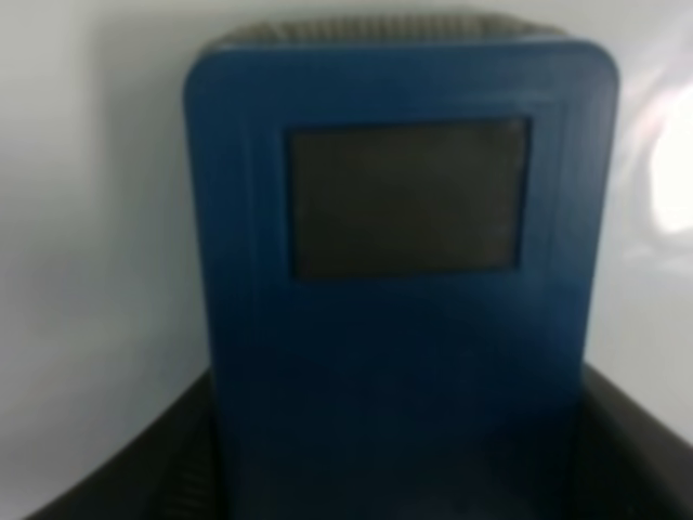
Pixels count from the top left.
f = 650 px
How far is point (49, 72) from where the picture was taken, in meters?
~0.123 meters.

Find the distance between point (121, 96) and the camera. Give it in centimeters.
~12.6 centimeters.

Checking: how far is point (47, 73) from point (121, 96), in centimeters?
~1.4 centimeters.

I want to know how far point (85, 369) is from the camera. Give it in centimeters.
~14.4 centimeters.

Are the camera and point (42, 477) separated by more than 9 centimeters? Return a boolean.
True

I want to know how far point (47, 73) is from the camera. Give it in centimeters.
~12.3 centimeters.

